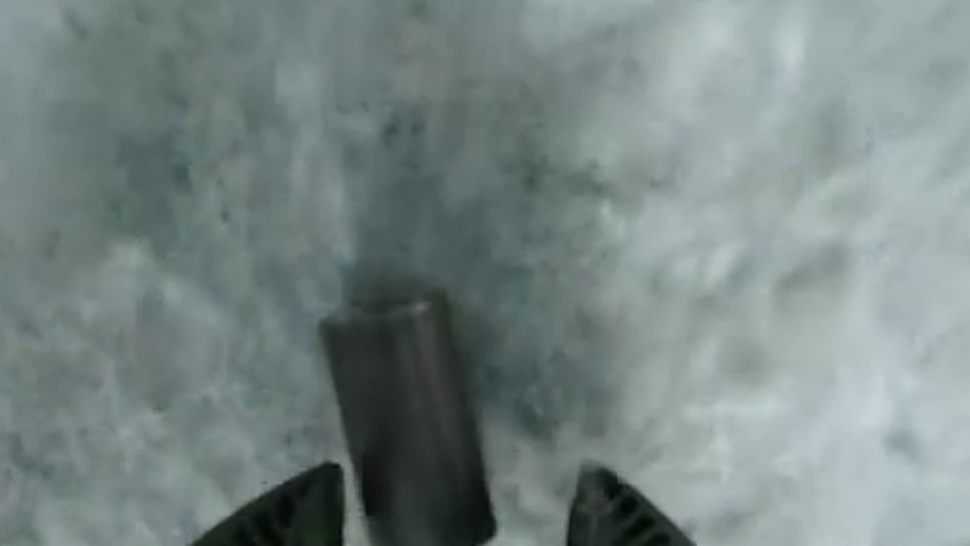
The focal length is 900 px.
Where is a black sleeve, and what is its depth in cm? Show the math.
Pixel: (399, 407)
Endpoints: (347, 440), (475, 409)
Apparent span = √((475 - 347)² + (440 - 409)²) = 132 px
Physical span ≈ 1.9 cm
Depth = focal length · physical span / apparent span = 900 · 1.9 / 132 = 13.0 cm
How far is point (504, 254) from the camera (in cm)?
13.6
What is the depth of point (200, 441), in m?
0.133
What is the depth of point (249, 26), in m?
0.133
